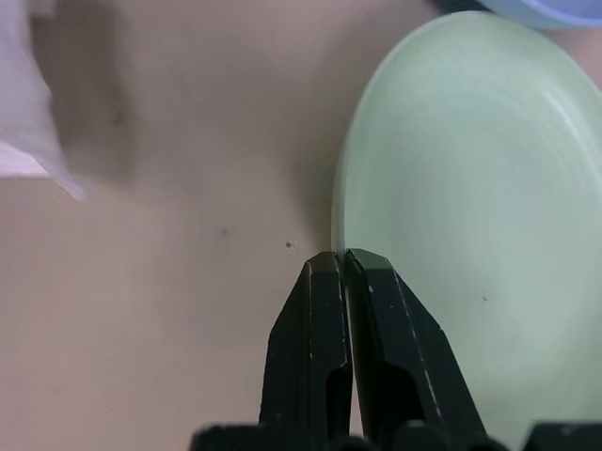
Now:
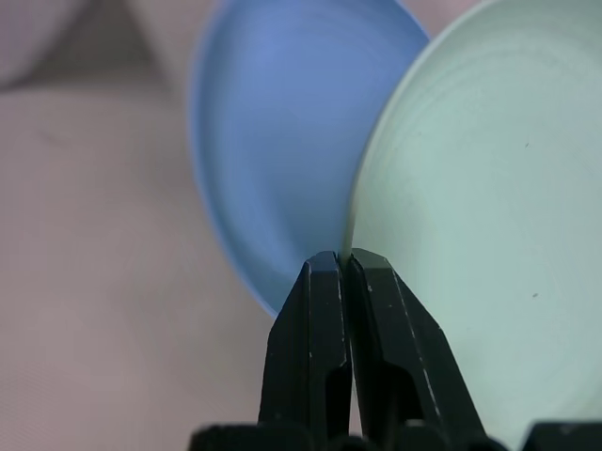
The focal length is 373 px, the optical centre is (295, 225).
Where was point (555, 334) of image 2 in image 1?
out of view
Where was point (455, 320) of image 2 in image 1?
out of view
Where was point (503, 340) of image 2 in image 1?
out of view
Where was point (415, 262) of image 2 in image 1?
out of view
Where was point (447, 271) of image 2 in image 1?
out of view
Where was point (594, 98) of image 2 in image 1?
out of view
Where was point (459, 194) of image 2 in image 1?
out of view
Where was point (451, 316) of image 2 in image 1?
out of view
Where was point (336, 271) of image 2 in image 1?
on the gripper
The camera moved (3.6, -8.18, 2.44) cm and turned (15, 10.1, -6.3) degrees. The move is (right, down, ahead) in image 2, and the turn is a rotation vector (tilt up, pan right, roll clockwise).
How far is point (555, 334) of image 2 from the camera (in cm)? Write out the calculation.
Same point in image 1: out of view, so can't triangulate
Depth ≈ 15.2 cm
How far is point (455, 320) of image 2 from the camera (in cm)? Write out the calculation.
Same point in image 1: out of view, so can't triangulate
Depth ≈ 13.8 cm
